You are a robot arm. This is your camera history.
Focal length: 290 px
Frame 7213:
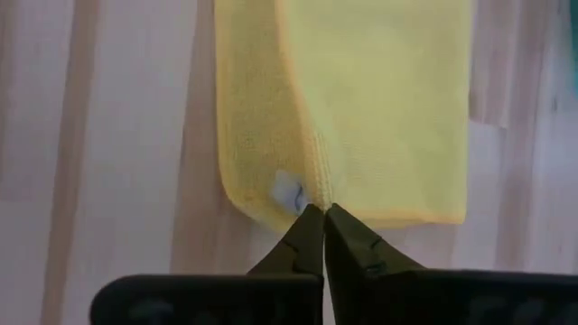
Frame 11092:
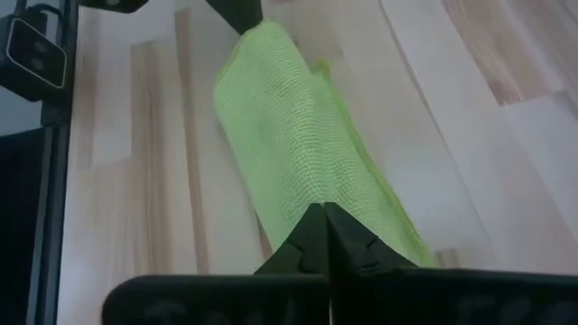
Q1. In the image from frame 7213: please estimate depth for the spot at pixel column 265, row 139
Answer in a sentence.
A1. The image puts the spot at pixel column 265, row 139 at a depth of 134 millimeters.

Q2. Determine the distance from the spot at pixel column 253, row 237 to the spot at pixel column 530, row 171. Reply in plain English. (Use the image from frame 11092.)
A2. Straight-line distance, the spot at pixel column 253, row 237 to the spot at pixel column 530, row 171: 178 millimeters.

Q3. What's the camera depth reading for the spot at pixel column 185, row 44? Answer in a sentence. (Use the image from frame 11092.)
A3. The range from the camera to the spot at pixel column 185, row 44 is 256 millimeters.

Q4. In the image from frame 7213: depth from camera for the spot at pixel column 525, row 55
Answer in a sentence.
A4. Seen from the camera, the spot at pixel column 525, row 55 lies at a depth of 219 millimeters.

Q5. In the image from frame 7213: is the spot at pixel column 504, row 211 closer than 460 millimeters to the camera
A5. Yes.

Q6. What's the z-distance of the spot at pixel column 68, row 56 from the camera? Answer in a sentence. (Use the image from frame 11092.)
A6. Measured from the camera, the spot at pixel column 68, row 56 is 266 millimeters away.

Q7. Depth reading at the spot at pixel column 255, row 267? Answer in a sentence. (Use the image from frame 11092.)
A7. The distance between the camera and the spot at pixel column 255, row 267 comes out to 184 millimeters.

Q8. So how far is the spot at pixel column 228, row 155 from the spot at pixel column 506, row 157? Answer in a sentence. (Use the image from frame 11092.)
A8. The straight-line distance between the spot at pixel column 228, row 155 and the spot at pixel column 506, row 157 is 184 millimeters.

